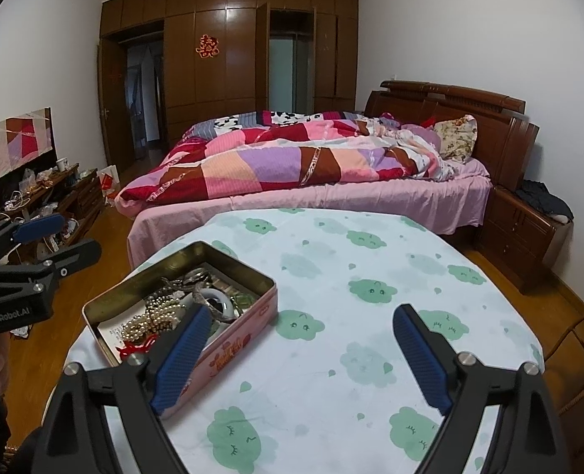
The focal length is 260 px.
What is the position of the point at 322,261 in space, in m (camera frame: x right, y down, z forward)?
(0.045, 0.037, 0.382)

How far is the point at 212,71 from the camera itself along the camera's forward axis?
8.525ft

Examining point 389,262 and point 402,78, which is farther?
point 402,78

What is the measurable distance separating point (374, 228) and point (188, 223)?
2.241ft

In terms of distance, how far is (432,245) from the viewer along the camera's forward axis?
39.8 centimetres

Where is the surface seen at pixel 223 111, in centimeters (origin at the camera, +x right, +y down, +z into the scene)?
(-89.3, -162.3, 292.9)

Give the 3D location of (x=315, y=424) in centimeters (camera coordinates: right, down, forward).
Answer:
(2.0, 16.6, 17.9)

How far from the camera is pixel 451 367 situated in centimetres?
6.3

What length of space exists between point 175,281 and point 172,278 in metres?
0.016

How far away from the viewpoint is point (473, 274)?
328 millimetres

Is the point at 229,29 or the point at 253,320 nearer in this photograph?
the point at 253,320

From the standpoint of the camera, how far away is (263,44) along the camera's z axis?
2.415 meters

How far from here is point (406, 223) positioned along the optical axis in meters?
0.462

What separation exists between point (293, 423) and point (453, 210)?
4.476 feet

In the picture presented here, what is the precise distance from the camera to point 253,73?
9.061ft

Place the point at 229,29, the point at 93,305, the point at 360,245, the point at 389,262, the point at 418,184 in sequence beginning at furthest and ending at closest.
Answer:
the point at 229,29, the point at 418,184, the point at 360,245, the point at 389,262, the point at 93,305

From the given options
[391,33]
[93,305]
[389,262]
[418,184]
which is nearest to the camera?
[93,305]

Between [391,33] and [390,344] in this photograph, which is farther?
[391,33]

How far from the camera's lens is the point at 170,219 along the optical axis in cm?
85.8

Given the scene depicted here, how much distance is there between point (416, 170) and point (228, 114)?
2645mm

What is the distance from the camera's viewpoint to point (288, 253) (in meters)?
0.398

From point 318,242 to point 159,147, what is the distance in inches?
188.32

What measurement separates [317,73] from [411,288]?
339.5 cm
